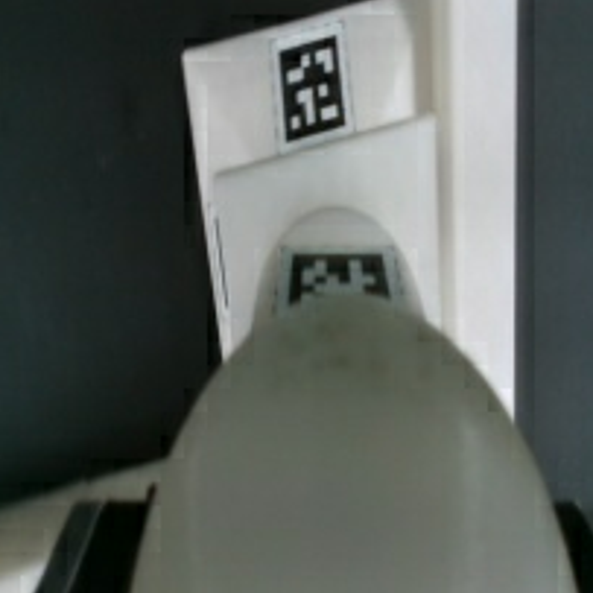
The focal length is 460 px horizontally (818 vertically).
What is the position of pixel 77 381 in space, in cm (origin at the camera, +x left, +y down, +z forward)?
(9.0, 2.0, 19.3)

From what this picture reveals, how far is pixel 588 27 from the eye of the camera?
173 millimetres

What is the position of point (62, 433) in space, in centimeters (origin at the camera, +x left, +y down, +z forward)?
(9.9, 3.3, 19.8)

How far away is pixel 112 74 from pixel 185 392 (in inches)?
3.00

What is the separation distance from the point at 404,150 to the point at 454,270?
0.052m

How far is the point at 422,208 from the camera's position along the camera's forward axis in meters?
0.119

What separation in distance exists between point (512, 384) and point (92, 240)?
16.2cm

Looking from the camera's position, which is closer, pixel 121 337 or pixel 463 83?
pixel 463 83

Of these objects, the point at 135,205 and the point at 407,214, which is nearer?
the point at 407,214

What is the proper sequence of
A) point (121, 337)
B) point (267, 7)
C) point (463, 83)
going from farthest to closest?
point (121, 337), point (267, 7), point (463, 83)

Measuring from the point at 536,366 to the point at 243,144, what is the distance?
13.6cm

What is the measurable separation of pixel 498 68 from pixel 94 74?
0.459 ft

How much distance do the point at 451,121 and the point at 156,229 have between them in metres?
0.112

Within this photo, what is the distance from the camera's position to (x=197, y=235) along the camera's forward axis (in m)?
0.184

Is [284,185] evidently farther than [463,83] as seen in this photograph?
No

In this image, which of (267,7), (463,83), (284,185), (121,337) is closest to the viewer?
(284,185)

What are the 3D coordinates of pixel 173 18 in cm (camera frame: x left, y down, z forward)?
(4.4, -5.7, 16.8)

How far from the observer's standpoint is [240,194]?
117 millimetres

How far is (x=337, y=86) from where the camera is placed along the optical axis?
0.157 meters

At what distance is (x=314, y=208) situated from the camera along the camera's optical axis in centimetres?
11.8

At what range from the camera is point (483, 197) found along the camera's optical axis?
0.153 metres

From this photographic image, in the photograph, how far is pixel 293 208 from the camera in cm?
11.8

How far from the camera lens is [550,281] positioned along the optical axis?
192 millimetres
